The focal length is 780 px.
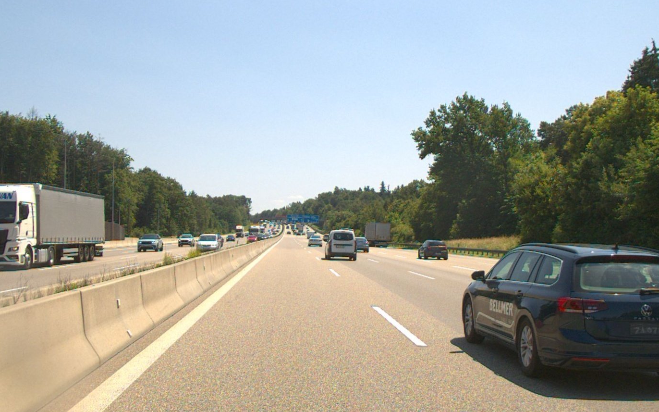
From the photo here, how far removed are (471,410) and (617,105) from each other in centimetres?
6045

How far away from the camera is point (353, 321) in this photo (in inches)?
537

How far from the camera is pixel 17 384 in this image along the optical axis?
624 centimetres

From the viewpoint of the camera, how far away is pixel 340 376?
8.35m

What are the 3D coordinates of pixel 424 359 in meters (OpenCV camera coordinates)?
(1.16, 1.79, 9.45)

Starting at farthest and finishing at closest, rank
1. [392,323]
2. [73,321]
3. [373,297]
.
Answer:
1. [373,297]
2. [392,323]
3. [73,321]

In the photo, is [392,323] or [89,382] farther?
[392,323]

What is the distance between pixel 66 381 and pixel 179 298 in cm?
821

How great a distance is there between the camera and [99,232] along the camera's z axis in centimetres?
4924

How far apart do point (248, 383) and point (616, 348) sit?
3.47 metres

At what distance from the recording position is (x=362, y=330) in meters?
12.3

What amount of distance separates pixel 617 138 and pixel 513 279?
188 ft

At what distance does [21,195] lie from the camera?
36.4m

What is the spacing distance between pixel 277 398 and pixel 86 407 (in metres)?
1.70

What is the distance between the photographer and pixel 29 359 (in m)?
6.66

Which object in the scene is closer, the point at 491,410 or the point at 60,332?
the point at 491,410

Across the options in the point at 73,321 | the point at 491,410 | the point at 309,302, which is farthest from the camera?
the point at 309,302

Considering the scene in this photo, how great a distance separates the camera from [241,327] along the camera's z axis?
1228 centimetres

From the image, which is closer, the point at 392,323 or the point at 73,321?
the point at 73,321

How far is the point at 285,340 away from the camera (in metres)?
10.9

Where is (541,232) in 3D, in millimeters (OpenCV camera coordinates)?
(20398, 2507, 75519)

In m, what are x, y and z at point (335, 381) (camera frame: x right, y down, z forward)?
(0.07, 1.73, 8.00)

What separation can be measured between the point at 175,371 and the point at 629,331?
15.1 feet
